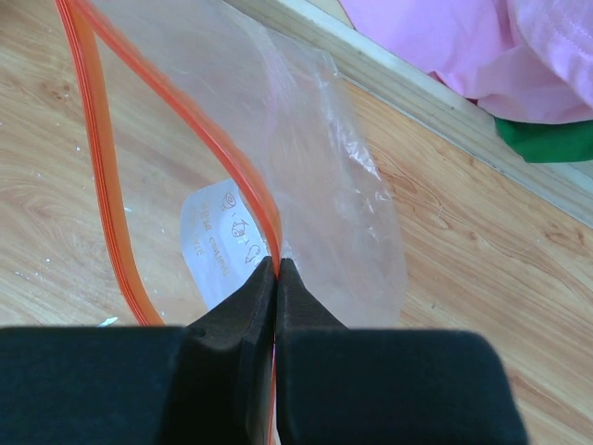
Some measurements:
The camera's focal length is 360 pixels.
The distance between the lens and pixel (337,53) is 13.7 inches.
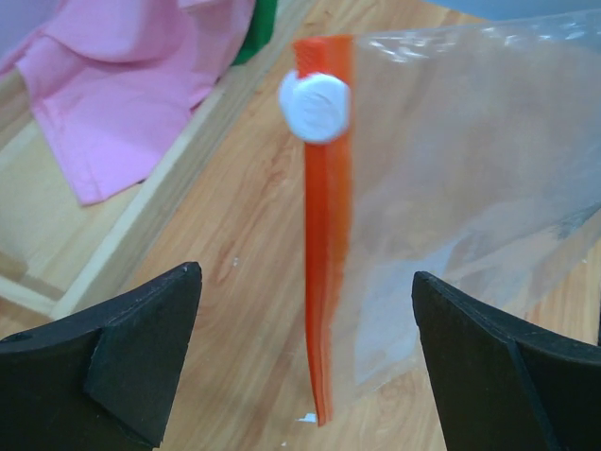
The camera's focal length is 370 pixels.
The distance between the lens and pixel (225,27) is 13.6 inches.
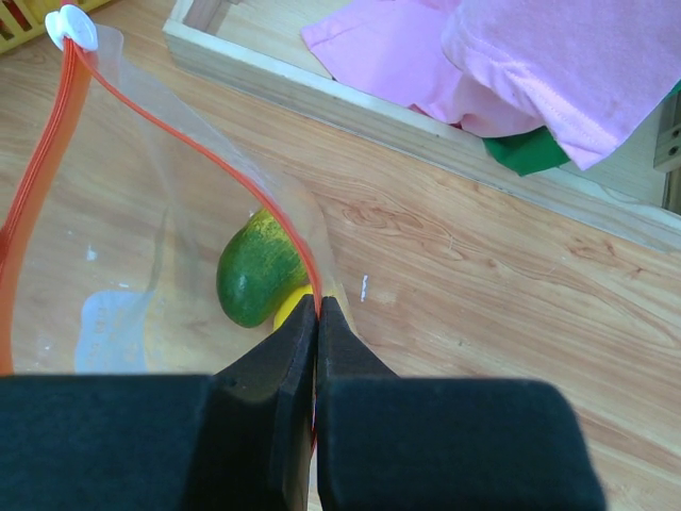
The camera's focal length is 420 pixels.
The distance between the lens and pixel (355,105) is 15.3 inches.
